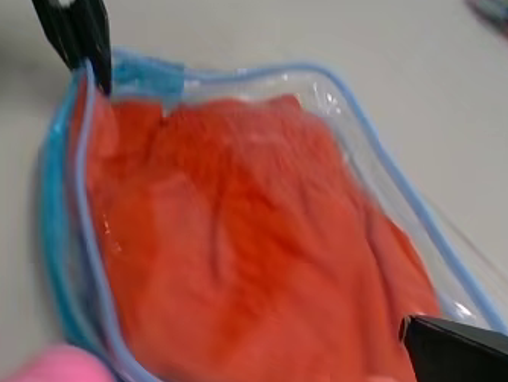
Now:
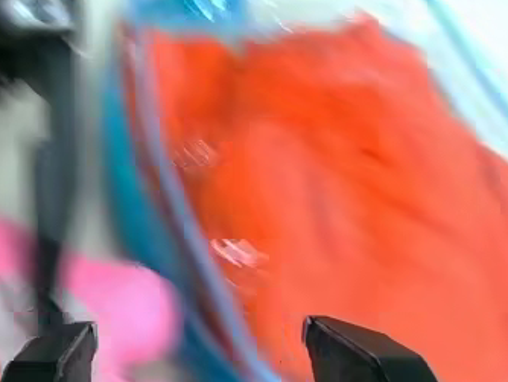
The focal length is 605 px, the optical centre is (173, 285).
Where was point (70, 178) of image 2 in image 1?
moved
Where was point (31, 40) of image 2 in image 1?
moved
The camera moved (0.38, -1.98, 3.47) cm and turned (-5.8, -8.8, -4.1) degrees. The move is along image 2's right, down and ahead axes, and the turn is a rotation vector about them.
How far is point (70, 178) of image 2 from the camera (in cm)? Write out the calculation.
In image 1: it moved, so can't triangulate
Depth by eye ≈ 16.1 cm
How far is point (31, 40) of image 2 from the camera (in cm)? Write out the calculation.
In image 1: it moved, so can't triangulate
Depth by eye ≈ 15.6 cm
